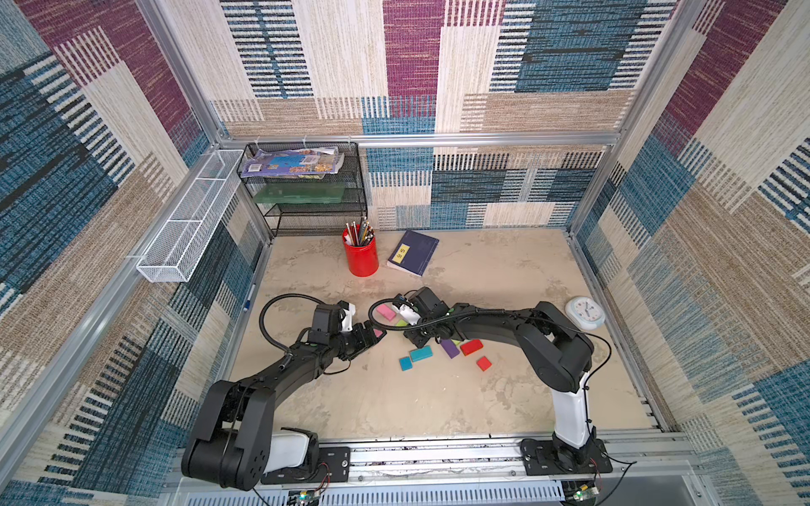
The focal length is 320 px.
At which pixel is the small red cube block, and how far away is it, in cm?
(483, 362), 90.1 cm
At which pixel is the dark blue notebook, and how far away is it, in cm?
(413, 252), 116.1 cm
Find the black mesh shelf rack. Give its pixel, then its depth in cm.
(294, 192), 101.2 cm
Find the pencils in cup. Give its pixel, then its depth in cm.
(361, 233), 104.7 cm
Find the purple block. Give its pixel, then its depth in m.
(450, 348), 0.928 m
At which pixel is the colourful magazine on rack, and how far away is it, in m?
(303, 162), 0.849 m
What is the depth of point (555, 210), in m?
1.215
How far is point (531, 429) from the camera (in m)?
0.801
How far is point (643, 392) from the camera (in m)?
0.897
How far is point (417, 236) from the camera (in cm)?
121.2
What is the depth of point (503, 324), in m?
0.589
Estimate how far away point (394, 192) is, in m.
1.138
